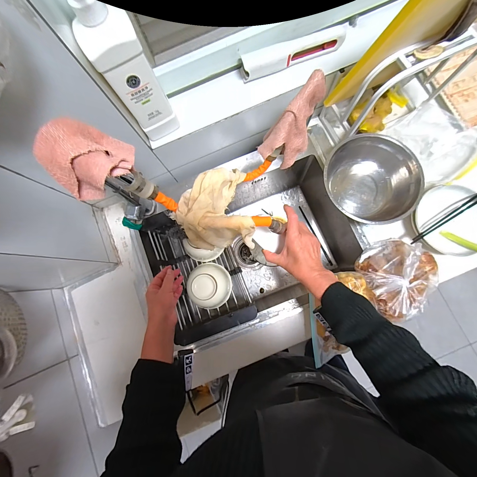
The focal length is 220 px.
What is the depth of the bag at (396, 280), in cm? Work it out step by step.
Opposite edges: (382, 241), (421, 312)
Physical size ≈ 18.6 cm
Size in the image = √((421 - 382)² + (312 - 241)²) = 81 px
Distance = focal length × physical size / size in the image = 220 × 18.6 / 81 = 50.5 cm
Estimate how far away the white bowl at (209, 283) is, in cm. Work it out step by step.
Opposite edges: (209, 262), (209, 310)
Physical size ≈ 13.5 cm
Size in the image = 310 - 262 = 48 px
Distance = focal length × physical size / size in the image = 220 × 13.5 / 48 = 61.9 cm
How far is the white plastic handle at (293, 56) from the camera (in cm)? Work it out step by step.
Opposite edges: (241, 70), (346, 34)
Physical size ≈ 24.9 cm
Size in the image = √((346 - 241)² + (70 - 34)²) = 111 px
Distance = focal length × physical size / size in the image = 220 × 24.9 / 111 = 49.4 cm
